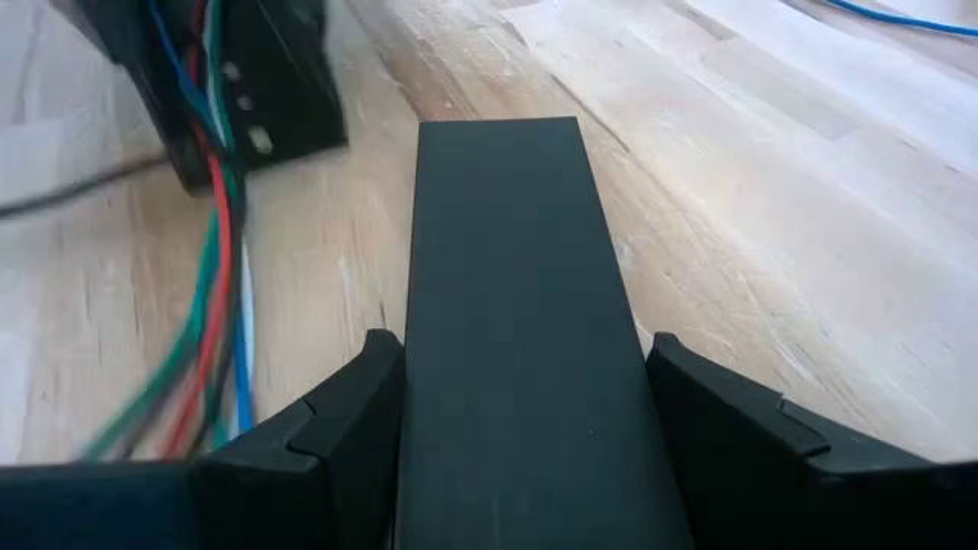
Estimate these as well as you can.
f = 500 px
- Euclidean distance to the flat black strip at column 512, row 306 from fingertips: 1.6 centimetres
